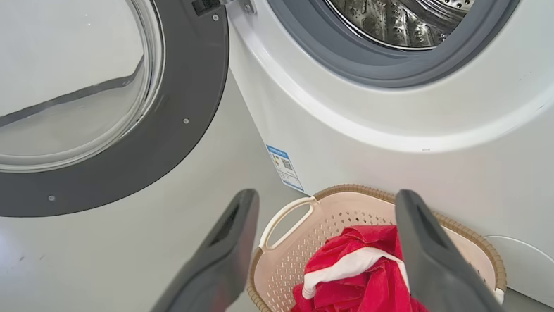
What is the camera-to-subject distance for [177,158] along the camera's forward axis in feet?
1.850

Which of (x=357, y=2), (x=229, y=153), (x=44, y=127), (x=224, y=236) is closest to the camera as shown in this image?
(x=224, y=236)

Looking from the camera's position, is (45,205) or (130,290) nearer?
(45,205)

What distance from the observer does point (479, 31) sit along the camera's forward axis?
0.295 metres

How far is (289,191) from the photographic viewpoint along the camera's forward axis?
0.828 metres

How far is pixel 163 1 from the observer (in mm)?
467

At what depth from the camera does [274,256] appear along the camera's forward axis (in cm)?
52.2

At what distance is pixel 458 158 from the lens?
37.0cm

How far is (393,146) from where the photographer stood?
0.444 meters

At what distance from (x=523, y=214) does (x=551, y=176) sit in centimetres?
6.7

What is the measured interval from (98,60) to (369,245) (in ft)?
1.385

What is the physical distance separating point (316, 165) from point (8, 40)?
0.456 metres

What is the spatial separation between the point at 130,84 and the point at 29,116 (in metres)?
0.127

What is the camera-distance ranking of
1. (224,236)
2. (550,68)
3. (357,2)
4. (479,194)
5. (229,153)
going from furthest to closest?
(229,153) → (357,2) → (479,194) → (550,68) → (224,236)

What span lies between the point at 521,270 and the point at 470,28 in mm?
312

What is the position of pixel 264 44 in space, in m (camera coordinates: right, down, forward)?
(-0.019, -0.173, 0.550)

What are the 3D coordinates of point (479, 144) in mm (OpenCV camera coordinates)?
(212, -12, 340)

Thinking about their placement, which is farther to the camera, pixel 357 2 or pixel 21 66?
pixel 357 2

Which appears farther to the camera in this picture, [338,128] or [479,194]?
[338,128]

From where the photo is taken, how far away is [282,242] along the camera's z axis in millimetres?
531

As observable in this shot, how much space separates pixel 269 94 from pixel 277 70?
0.054m

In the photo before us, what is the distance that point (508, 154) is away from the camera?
12.64 inches

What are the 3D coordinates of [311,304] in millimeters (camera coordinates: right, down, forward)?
(49, 215, 486)
